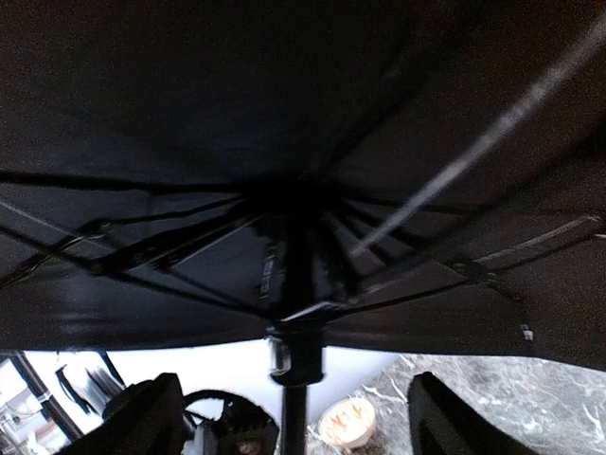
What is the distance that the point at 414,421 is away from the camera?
78mm

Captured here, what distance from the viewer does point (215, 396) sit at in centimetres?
15.9

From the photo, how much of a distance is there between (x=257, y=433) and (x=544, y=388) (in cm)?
53.9

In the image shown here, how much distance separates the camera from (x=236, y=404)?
0.152 metres

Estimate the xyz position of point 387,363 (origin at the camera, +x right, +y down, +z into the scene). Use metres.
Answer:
(0.230, 0.332, 0.731)

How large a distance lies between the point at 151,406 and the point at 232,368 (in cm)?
63.0

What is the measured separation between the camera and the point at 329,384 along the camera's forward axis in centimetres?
71.2

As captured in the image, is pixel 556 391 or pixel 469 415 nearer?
pixel 469 415

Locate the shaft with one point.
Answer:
(293, 417)

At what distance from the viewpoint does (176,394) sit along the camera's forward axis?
3.33 inches

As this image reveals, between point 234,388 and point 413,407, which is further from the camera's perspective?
point 234,388

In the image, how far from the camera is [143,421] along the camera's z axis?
0.065 m

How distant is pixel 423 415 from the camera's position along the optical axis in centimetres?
7.2

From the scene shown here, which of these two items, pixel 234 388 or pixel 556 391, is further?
pixel 234 388

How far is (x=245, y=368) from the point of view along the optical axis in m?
0.653

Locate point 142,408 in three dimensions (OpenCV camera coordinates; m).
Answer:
(-0.040, 0.047, 0.069)

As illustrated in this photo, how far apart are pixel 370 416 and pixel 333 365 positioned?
19.7cm

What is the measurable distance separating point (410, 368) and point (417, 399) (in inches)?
27.23
